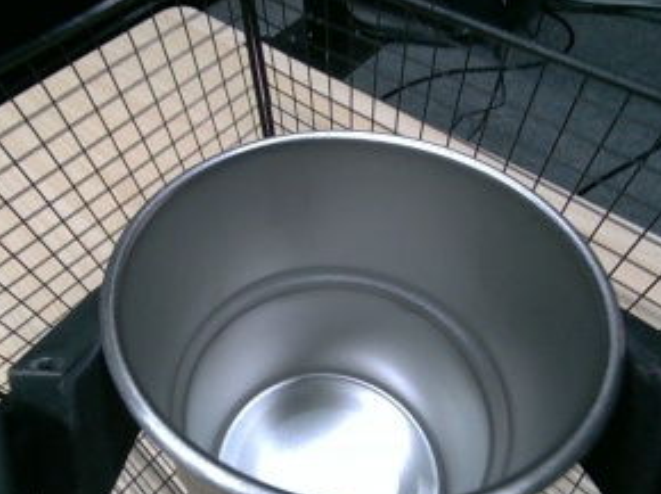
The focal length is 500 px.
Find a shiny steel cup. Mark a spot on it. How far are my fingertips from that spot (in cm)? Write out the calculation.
Where the fingertips would meet: at (330, 295), depth: about 11.2 cm
Shiny steel cup: at (363, 342), depth: about 12.4 cm
Forward = object depth - fingertip depth = 12.4 - 11.2 = 1.2 cm
Right of the fingertips: about 0.9 cm
Down from the fingertips: about 1.3 cm
Straight-line distance = sqrt(forward^2 + right^2 + down^2) = sqrt(1.2^2 + 0.9^2 + 1.3^2) = 2.0 cm
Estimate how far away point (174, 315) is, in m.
0.089
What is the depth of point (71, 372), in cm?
6.2
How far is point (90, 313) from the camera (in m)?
0.075
